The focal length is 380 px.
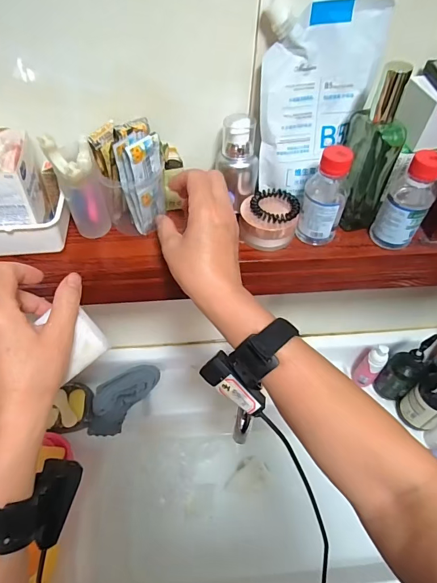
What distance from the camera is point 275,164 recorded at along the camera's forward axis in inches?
16.65

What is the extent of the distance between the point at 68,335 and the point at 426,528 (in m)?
0.299

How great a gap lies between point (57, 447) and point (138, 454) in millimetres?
156

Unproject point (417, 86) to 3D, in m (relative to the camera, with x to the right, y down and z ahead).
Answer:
(0.190, -0.195, 0.383)

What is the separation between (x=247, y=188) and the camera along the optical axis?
0.444 m

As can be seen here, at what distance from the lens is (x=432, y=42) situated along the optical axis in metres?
0.389

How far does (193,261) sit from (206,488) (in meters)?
0.570

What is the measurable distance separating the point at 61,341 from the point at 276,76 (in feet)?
1.031

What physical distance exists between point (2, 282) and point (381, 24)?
0.403 meters

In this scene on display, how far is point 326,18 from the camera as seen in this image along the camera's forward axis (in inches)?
14.07

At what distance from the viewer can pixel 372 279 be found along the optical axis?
457mm

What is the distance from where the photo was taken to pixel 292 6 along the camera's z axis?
34.5 cm

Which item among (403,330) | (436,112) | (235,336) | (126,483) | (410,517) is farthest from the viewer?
(403,330)

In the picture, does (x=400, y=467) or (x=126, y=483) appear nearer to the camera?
(x=400, y=467)

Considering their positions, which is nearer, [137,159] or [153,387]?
[137,159]

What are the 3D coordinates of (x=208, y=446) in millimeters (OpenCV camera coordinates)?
(-21, 324, 760)

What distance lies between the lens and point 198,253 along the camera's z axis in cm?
35.3

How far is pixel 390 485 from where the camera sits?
27.1 centimetres

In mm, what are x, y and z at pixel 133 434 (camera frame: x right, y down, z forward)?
(-171, 287, 725)

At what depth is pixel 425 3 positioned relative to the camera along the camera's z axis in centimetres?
36.5

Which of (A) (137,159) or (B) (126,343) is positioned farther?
(B) (126,343)

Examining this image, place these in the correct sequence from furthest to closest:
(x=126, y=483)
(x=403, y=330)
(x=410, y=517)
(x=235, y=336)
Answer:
1. (x=403, y=330)
2. (x=126, y=483)
3. (x=235, y=336)
4. (x=410, y=517)

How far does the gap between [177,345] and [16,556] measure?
49.7cm
